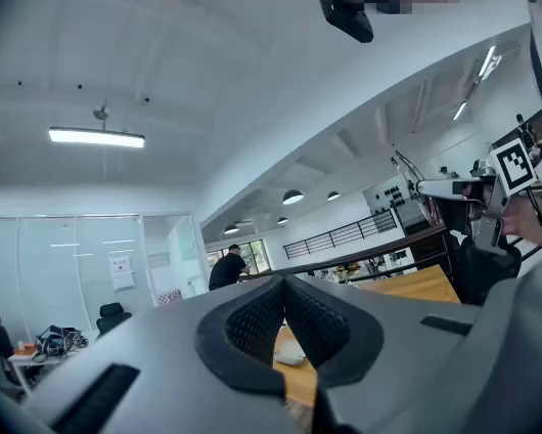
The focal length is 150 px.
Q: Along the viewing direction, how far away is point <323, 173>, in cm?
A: 629.3 centimeters
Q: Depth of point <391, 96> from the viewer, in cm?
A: 90.6 centimeters
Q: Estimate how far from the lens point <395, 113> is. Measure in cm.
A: 338.6 centimeters
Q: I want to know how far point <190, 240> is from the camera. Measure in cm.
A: 287.4 centimeters
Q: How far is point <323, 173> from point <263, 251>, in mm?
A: 5072 millimeters
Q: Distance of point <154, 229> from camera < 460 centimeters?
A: yes
